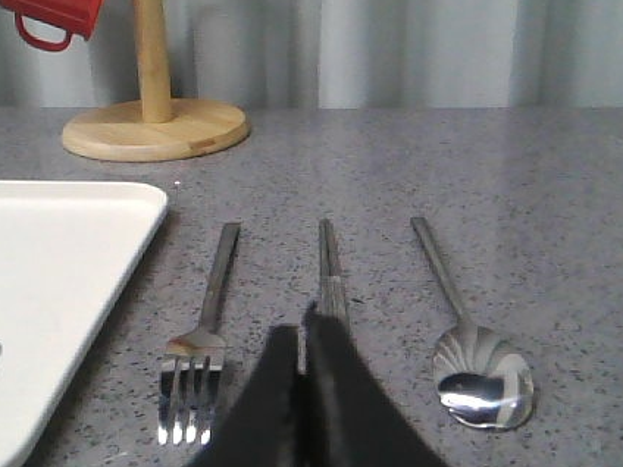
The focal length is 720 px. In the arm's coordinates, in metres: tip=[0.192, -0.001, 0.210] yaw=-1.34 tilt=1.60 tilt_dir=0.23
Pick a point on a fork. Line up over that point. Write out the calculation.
Fork: pixel (202, 354)
Where the gripper would land: below the image
Offset right in the image ≈ -0.042 m
Offset up in the image ≈ 0.137 m
Image right, in the arm's axes = (cos(yaw), sin(yaw)) = (cos(-1.34), sin(-1.34)) = (0.229, -0.973)
Image up, in the arm's axes = (-sin(yaw), cos(yaw)) = (0.973, 0.229)
Move = offset right * image right + offset up * image up = -0.042 * (0.229, -0.973) + 0.137 * (0.973, 0.229) = (0.124, 0.072) m
Goal = tip + move = (0.192, -0.001) + (0.124, 0.072) = (0.316, 0.071) m
Distance to move = sqrt(0.124^2 + 0.072^2) = 0.143 m
Lined up already (within 0.02 m)? 0.143 >= 0.02, so no
